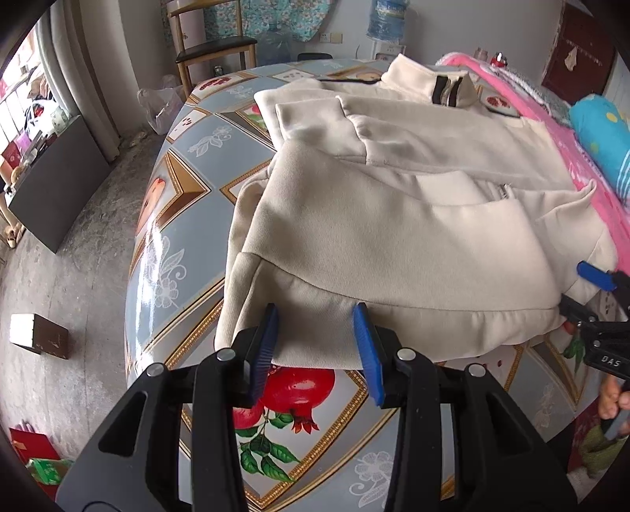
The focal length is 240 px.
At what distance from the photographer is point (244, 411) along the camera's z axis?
0.108 meters

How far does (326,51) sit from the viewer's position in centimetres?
134.6

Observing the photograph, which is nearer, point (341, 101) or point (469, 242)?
point (469, 242)

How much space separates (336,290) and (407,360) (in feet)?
0.189

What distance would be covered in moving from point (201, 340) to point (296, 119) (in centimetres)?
21.1

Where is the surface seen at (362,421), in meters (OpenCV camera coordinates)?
(0.024, 0.093, 0.107)

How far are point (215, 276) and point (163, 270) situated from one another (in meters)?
0.045

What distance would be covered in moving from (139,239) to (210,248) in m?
0.089

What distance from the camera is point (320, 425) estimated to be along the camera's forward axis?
106mm

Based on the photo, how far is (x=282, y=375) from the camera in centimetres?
12.1

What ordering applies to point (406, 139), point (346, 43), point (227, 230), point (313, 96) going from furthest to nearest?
point (346, 43), point (313, 96), point (406, 139), point (227, 230)

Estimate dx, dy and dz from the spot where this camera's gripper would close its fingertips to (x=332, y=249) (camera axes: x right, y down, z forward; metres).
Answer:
(0.009, -0.036, 0.005)

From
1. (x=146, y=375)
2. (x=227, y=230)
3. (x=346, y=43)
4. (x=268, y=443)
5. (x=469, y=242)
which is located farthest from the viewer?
(x=346, y=43)

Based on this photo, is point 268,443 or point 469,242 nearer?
point 268,443

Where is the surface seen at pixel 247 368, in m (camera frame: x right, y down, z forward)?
(-0.024, 0.040, 0.072)

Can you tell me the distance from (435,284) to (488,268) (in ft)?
0.146

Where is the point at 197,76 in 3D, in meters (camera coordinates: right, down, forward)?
(-0.787, -1.146, 1.132)

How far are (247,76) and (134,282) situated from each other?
1.286ft

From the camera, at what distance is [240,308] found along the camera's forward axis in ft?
0.369

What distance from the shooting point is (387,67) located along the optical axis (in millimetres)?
399

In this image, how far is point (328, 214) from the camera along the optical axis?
0.145m

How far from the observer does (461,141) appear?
9.08 inches

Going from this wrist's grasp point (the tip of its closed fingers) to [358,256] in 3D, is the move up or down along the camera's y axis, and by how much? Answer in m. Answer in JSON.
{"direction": "up", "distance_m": 0.032}

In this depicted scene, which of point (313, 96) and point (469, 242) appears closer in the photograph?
point (469, 242)

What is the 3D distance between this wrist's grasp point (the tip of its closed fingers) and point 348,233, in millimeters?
50

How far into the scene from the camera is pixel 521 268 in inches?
4.72

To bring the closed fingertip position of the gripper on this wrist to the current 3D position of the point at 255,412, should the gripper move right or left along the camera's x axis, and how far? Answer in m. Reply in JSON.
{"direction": "left", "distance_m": 0.034}
